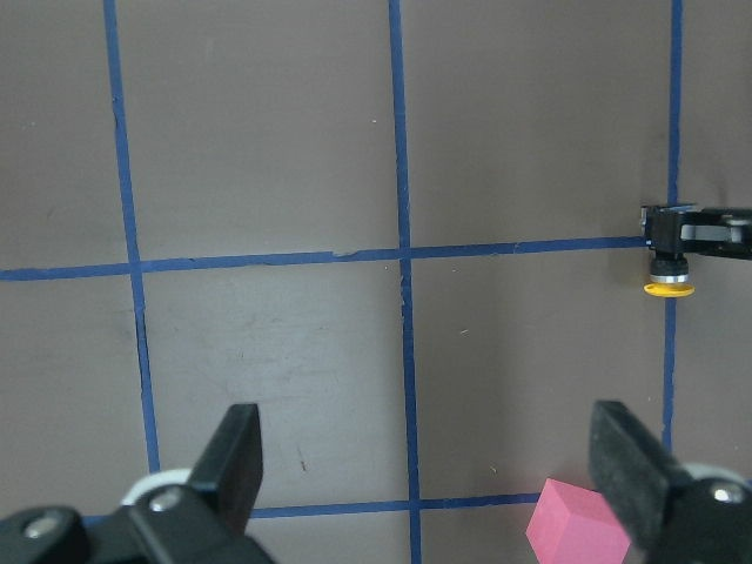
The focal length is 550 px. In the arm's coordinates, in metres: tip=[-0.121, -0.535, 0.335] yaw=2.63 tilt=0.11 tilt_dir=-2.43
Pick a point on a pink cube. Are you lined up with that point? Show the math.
Pink cube: pixel (572, 529)
Where the gripper would land: (393, 286)
Error right in the image: about 0.145 m
Error up in the image: about -0.197 m
Image right, in the arm's axes = (cos(yaw), sin(yaw)) = (cos(2.63), sin(2.63)) = (-0.872, 0.490)
Image up, in the arm's axes = (-sin(yaw), cos(yaw)) = (-0.490, -0.872)
Move = error right * image right + error up * image up = 0.145 * (-0.872, 0.490) + (-0.197) * (-0.490, -0.872) = (-0.030, 0.243) m
New position = tip + move = (-0.121, -0.535) + (-0.030, 0.243) = (-0.151, -0.292) m
Length of the move = sqrt((-0.030)^2 + 0.243^2) = 0.245 m
Lined up (within 0.02 m)? 0.245 >= 0.02, so no
